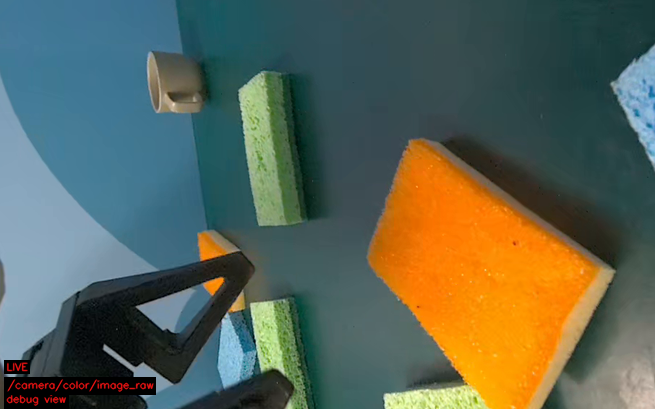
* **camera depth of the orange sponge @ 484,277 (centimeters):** 19.2
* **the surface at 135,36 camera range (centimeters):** 76.7
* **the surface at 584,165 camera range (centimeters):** 17.1
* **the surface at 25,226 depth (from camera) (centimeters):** 73.0
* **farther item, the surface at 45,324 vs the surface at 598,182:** surface at 45,324
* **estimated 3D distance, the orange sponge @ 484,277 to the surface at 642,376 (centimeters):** 6.8
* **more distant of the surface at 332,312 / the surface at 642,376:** surface at 332,312
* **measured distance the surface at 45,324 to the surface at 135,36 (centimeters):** 38.1
